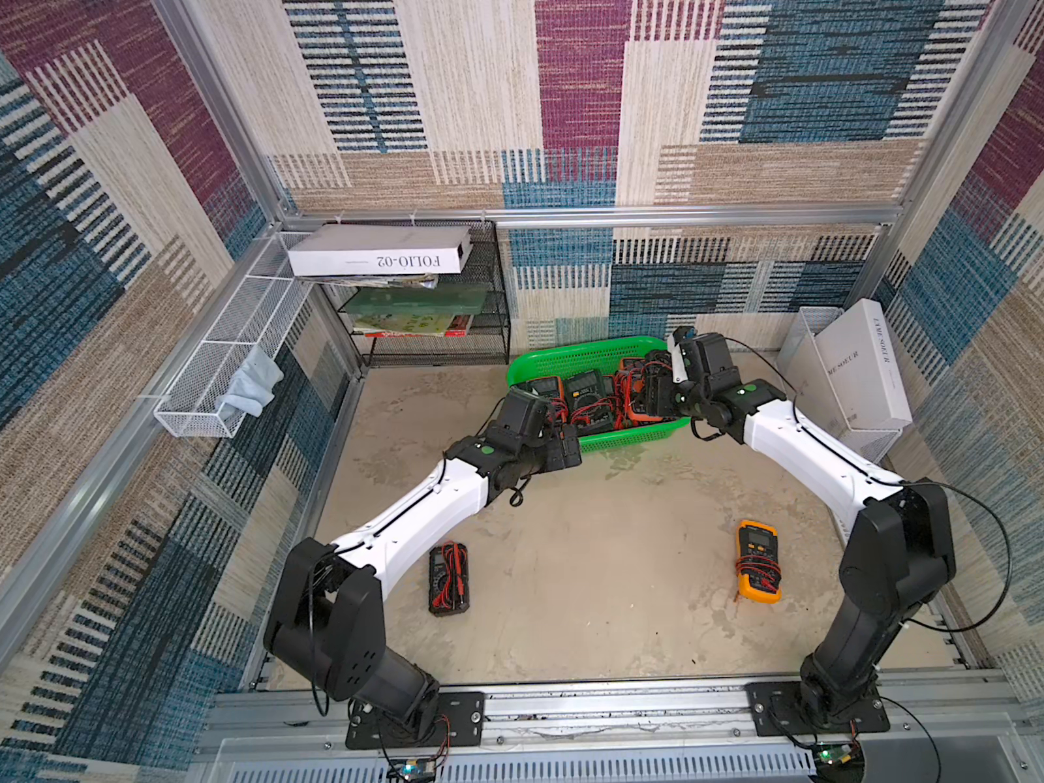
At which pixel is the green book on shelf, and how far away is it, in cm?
(397, 299), 101.0 cm
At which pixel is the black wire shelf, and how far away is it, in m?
(462, 317), 1.066 m
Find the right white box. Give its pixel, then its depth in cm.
(857, 354), 95.2 cm
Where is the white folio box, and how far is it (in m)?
(356, 249), 0.802 m
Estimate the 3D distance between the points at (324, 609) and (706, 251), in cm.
94.5
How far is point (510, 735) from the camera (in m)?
0.74
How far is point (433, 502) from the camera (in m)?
0.53
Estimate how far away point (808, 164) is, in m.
0.90
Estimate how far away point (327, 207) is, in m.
0.94
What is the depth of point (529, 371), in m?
1.11
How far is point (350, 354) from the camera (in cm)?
119.5
